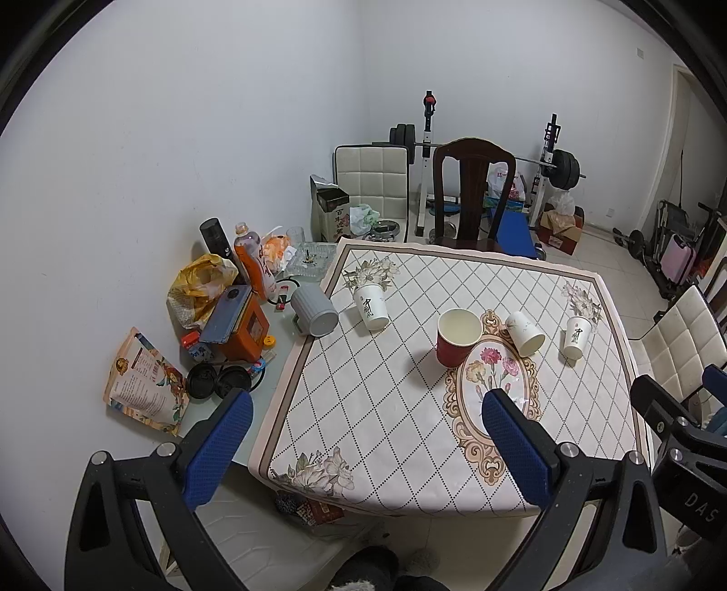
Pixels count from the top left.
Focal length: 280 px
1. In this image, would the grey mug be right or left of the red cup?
left
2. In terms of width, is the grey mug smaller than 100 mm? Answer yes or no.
yes
